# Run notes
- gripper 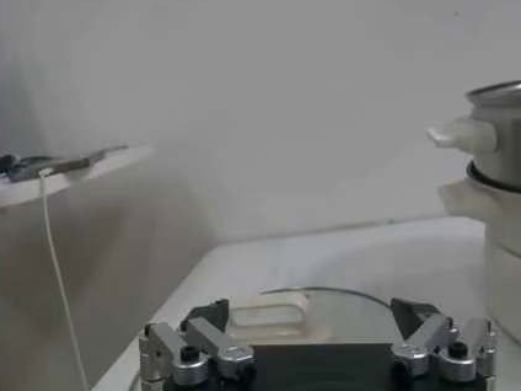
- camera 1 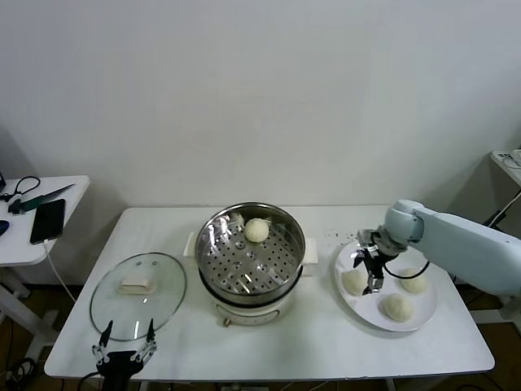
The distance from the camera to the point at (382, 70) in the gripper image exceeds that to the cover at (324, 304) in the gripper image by 6.9in.
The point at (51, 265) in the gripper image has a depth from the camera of 34.9in.
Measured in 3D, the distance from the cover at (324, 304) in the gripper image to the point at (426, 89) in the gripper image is 15.6in.
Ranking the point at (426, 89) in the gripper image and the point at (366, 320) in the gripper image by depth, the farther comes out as the point at (426, 89) in the gripper image.
